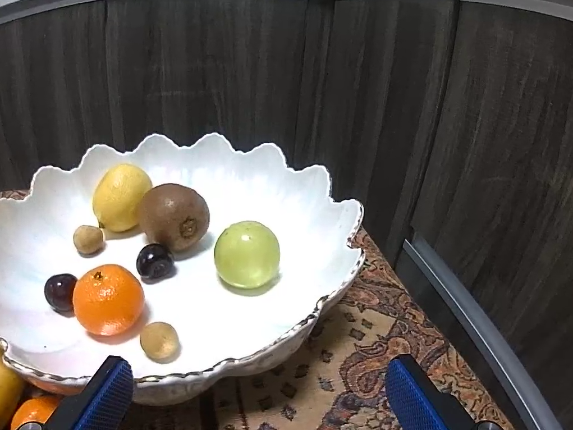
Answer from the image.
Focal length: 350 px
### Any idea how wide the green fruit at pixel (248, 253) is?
4.5 centimetres.

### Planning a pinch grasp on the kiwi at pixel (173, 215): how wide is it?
5.9 centimetres.

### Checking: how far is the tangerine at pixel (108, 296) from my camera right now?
19.3 centimetres.

